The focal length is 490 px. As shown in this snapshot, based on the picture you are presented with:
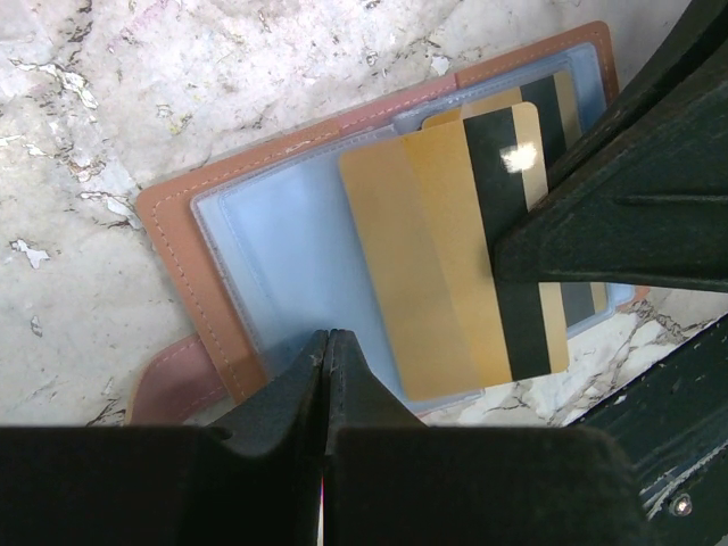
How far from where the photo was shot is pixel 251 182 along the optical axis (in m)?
0.133

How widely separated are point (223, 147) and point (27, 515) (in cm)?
11.7

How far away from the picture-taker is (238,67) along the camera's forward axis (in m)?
0.131

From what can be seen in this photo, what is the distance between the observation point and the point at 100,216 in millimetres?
126

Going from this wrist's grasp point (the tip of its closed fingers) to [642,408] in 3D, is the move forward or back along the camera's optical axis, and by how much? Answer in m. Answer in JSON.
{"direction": "forward", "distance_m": 0.074}

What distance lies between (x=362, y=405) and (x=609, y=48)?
0.512 feet

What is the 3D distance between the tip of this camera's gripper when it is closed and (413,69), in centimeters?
8.6

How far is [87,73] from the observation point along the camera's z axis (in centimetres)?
11.9

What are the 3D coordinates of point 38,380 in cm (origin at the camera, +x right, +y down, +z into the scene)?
(-8.7, 2.9, 12.8)

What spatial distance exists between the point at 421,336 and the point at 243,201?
6.7cm

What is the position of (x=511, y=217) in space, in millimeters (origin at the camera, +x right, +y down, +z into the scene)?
(42, -16, 141)

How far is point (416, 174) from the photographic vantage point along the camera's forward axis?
137mm

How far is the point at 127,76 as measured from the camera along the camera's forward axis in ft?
0.401

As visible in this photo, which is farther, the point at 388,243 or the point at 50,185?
the point at 388,243

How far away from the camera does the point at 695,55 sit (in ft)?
0.406

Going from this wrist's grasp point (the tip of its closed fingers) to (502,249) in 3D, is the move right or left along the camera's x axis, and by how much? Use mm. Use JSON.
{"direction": "right", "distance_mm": 48}

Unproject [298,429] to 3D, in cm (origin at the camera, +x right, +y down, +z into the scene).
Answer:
(-1.0, 2.4, 7.7)

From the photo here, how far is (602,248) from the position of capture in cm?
13.2

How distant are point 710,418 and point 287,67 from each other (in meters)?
0.253

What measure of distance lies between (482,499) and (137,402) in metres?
0.130

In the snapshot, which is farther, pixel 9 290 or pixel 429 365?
pixel 429 365

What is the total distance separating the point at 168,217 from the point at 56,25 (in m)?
0.051

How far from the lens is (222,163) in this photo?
0.133 m

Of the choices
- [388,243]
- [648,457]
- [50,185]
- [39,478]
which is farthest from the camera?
[648,457]

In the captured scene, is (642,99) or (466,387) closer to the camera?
(642,99)

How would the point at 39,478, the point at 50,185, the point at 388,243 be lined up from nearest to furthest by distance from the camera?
1. the point at 39,478
2. the point at 50,185
3. the point at 388,243

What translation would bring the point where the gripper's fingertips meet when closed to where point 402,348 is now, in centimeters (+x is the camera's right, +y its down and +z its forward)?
(2.2, 0.3, 0.7)
